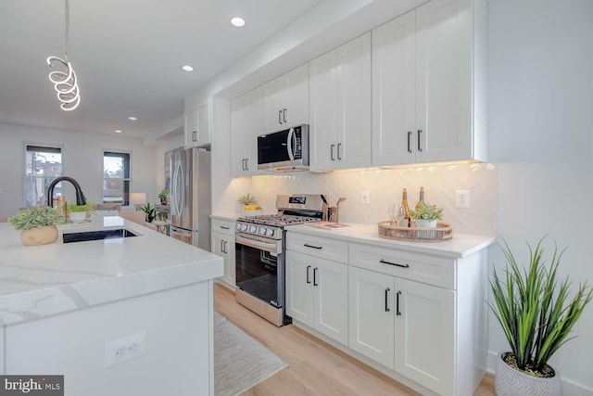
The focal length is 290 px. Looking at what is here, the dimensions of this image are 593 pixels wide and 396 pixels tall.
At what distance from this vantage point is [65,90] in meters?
1.99

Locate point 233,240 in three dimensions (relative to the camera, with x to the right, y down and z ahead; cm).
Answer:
(-73, 49, 328)

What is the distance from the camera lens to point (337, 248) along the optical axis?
2.07 meters

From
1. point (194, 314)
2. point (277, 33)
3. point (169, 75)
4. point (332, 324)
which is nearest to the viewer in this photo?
point (194, 314)

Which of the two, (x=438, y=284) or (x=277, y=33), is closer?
(x=438, y=284)

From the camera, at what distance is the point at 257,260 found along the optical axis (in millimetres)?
2762

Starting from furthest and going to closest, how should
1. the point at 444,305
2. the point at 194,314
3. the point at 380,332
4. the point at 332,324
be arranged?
the point at 332,324
the point at 380,332
the point at 444,305
the point at 194,314

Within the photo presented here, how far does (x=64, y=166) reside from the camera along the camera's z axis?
6652 millimetres

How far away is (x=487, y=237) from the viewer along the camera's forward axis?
186 cm

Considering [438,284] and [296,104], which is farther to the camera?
[296,104]

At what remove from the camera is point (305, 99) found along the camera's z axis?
270 centimetres

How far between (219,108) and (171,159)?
1.20 m

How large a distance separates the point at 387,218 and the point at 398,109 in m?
0.91

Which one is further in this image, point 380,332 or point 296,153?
point 296,153

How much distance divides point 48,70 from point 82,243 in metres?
3.18

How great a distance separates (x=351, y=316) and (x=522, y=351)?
94 centimetres

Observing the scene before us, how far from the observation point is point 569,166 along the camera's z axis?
162cm

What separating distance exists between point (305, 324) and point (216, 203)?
202cm

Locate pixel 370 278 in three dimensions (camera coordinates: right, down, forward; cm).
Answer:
(48, 53, 186)

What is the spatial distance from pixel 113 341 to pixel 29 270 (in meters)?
0.34

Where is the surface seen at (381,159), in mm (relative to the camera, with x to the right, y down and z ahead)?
(619, -284, 2084)

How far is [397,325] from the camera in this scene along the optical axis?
1.72 metres

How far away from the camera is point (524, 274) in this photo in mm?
1778
